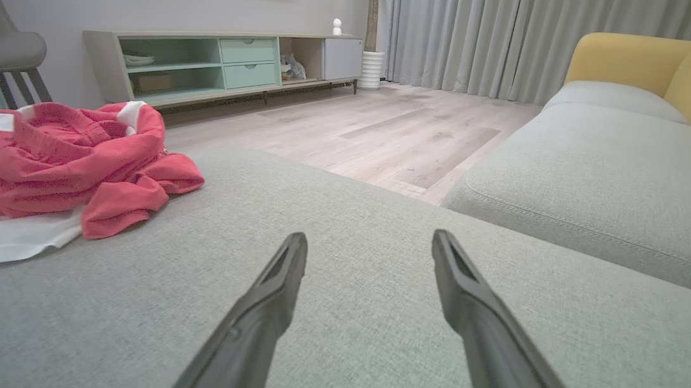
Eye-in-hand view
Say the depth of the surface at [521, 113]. 264.9cm.
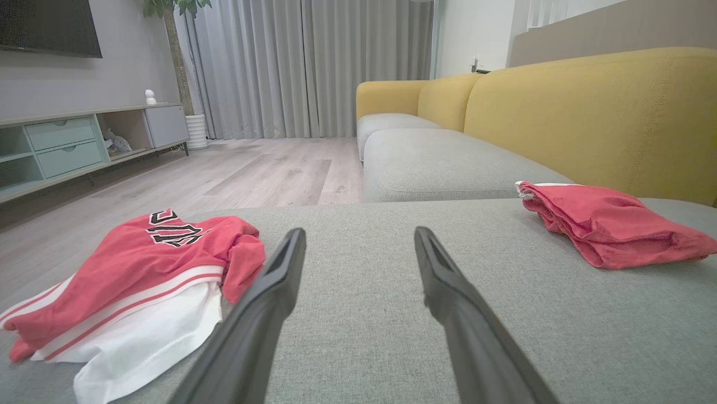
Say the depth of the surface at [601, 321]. 22.7cm.
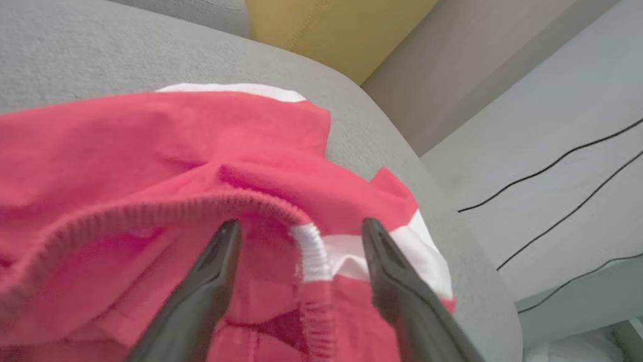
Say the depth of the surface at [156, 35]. 24.6cm.
